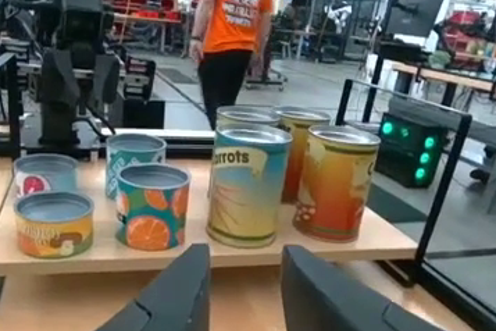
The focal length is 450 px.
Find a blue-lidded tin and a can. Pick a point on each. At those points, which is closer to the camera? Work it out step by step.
Blue-lidded tin: at (134, 148), depth ≈ 47.2 cm
Can: at (250, 153), depth ≈ 37.7 cm
Compare the depths: 37.7 < 47.2
Closer to the camera: can
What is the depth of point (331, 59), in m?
4.92
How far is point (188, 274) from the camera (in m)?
0.09
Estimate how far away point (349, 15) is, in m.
4.68
